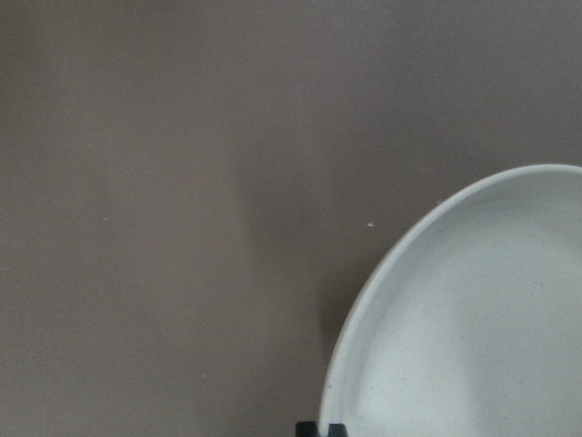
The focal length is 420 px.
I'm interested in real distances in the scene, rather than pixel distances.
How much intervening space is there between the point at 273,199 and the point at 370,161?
48 millimetres

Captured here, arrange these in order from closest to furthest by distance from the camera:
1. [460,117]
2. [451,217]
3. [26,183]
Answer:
[26,183], [451,217], [460,117]

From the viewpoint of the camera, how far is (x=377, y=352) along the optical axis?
6.79 inches

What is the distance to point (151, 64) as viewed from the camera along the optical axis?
16.6 cm

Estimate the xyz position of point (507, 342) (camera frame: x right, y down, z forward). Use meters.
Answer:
(0.098, 0.055, 0.191)

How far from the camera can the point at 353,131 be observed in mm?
187

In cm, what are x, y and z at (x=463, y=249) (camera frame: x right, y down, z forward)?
(7.4, 1.2, 18.3)

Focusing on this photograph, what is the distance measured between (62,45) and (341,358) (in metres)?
0.16

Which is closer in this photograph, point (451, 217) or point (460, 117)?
point (451, 217)

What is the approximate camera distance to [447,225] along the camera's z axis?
0.588ft

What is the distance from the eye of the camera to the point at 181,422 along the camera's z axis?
176 mm

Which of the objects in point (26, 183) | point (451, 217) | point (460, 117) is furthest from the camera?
point (460, 117)

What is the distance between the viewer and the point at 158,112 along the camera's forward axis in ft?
0.55

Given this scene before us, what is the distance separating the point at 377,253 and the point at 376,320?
0.109 ft

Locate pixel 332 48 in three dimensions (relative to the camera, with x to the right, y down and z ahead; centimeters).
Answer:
(1.8, -7.4, 18.3)

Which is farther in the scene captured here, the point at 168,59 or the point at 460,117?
the point at 460,117

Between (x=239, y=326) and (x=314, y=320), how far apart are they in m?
0.03

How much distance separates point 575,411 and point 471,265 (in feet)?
0.29

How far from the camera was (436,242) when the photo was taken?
0.18 m

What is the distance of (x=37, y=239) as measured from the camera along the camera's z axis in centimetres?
16.0

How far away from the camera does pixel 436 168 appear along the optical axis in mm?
198

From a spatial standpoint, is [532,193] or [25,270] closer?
[25,270]

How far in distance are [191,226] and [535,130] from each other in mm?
173
